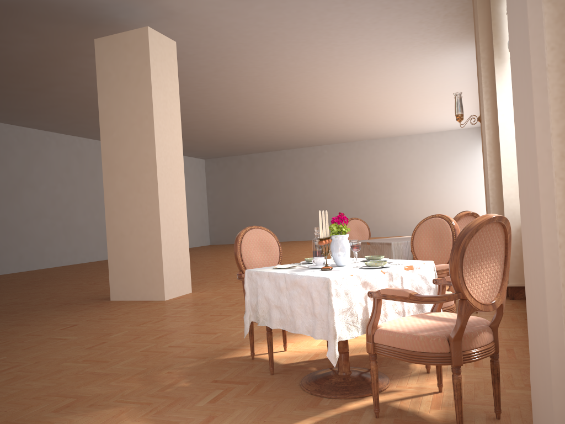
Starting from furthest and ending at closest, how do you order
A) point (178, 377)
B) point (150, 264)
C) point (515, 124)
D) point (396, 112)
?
point (396, 112) > point (150, 264) > point (178, 377) > point (515, 124)

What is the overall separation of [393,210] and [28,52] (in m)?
14.7

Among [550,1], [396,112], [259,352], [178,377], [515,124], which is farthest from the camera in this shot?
[396,112]

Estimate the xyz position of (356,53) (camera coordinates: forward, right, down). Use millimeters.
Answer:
(9214, 1387, -3100)

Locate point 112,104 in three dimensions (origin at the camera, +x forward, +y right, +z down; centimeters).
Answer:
(667, -232, -155)

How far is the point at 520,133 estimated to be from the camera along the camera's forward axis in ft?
5.00

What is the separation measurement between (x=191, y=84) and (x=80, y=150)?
674cm

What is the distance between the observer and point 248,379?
2.99m

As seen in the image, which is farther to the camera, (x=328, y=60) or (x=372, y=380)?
(x=328, y=60)

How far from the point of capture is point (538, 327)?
138 cm

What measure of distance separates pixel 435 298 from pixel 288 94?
1050cm

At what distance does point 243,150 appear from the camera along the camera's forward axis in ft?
68.6

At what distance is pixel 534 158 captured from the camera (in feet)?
4.03

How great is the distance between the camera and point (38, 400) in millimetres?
2854

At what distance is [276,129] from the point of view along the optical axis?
16.4 metres

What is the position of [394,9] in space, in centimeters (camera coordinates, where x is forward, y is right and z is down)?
(733, 168, -313)

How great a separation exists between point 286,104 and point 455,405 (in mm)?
11581

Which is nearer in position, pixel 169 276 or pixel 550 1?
pixel 550 1

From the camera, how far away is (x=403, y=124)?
17.0 meters

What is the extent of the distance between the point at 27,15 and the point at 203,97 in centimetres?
521

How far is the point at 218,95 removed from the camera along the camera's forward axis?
1163 centimetres

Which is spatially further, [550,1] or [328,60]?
[328,60]

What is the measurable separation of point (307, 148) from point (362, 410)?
62.5ft
